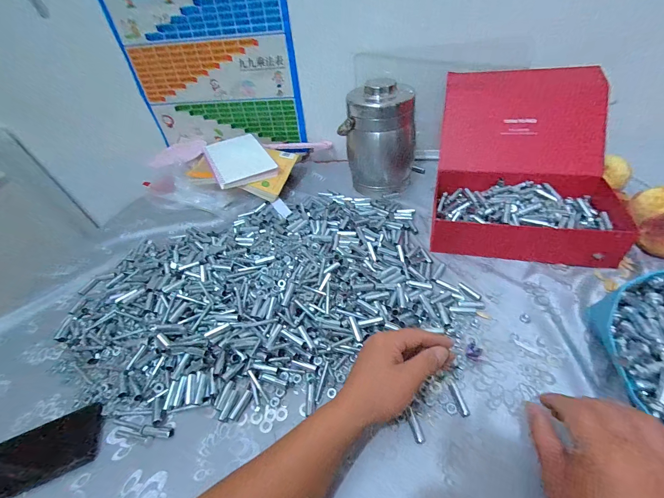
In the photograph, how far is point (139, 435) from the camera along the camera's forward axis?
397 millimetres

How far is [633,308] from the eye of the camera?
0.37 m

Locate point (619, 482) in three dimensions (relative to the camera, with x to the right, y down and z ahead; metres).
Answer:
(0.204, 0.165, 0.214)

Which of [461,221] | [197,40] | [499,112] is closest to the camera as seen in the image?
[461,221]

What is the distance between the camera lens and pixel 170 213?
2.453 feet

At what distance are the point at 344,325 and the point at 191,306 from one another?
0.842ft

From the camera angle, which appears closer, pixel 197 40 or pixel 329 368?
pixel 329 368

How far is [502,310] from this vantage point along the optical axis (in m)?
0.47

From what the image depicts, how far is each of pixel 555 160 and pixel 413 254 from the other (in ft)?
1.13

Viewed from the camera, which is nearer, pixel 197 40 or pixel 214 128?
pixel 197 40

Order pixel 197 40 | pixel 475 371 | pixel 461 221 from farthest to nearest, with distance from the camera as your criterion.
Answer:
pixel 197 40, pixel 461 221, pixel 475 371

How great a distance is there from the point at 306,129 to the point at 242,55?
23.6 centimetres

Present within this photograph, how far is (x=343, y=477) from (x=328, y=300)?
0.22 metres

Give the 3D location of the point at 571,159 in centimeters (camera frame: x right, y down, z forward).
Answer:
(46.7, -17.4, 58.9)

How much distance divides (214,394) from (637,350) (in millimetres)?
515

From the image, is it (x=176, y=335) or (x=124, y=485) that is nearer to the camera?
(x=124, y=485)

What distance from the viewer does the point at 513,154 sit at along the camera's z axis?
2.050 ft

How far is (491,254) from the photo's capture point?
0.56 metres

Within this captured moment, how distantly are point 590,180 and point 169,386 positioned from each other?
0.81 metres

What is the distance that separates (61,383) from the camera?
1.544 feet

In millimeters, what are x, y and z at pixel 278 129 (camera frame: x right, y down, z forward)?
(-159, -352, 893)

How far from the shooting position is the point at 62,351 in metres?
0.50

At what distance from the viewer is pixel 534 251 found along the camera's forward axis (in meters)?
0.53
